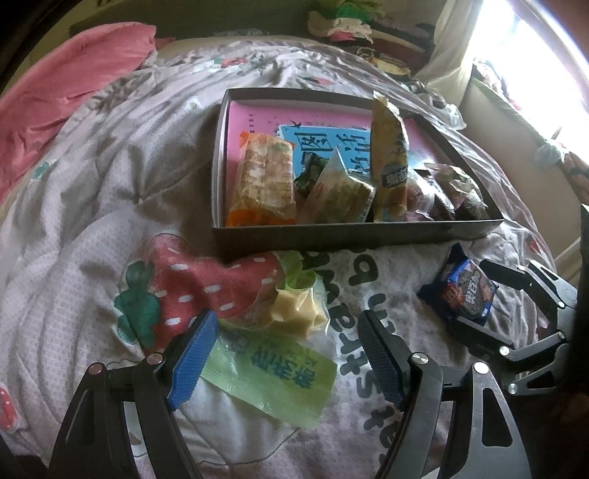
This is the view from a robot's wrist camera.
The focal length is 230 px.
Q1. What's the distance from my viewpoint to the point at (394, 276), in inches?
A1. The point at (394, 276) has a depth from the camera of 6.0 in.

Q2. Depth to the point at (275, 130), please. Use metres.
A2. The camera sees the point at (275, 130) at a depth of 0.226 m.

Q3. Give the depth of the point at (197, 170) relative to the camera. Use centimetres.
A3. Looking through the camera, the point at (197, 170) is about 16.6 cm away.

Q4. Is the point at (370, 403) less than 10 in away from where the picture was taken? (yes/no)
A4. yes

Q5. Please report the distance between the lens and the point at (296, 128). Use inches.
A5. The point at (296, 128) appears at a camera distance of 9.2 in.

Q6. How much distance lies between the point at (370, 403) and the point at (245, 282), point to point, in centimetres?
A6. The point at (245, 282) lies at a distance from the point at (370, 403) of about 10.6 cm.

